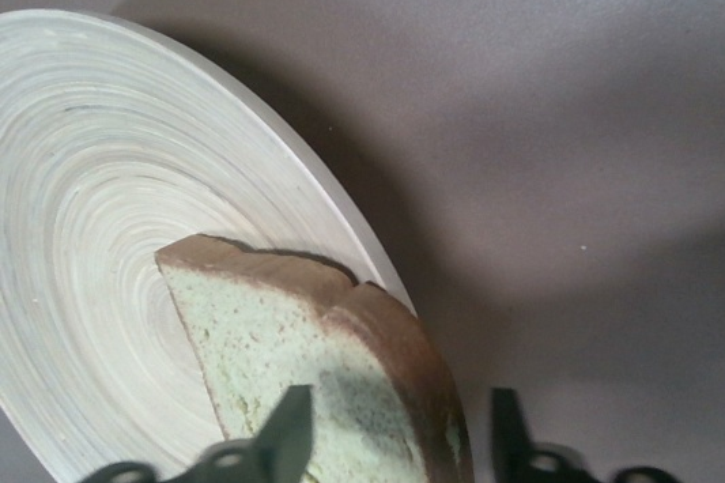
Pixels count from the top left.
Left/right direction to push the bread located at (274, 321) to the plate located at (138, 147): left.
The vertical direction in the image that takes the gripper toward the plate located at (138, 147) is up.
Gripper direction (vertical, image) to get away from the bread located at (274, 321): down.
